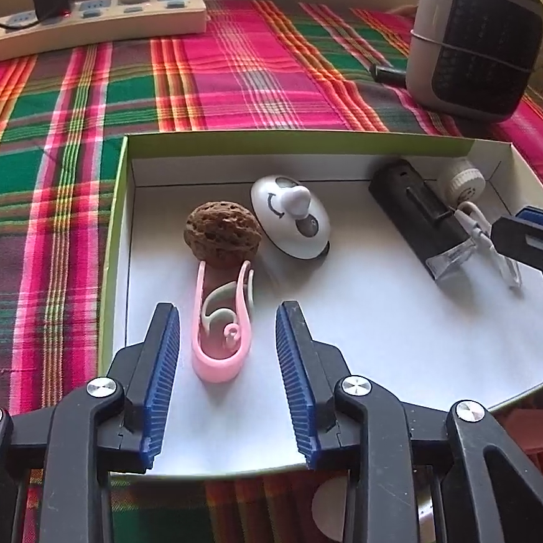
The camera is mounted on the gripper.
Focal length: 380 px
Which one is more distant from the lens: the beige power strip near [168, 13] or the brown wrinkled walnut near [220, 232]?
The beige power strip
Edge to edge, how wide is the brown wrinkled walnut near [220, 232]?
3 centimetres
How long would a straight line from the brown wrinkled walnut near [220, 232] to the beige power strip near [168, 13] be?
27 centimetres
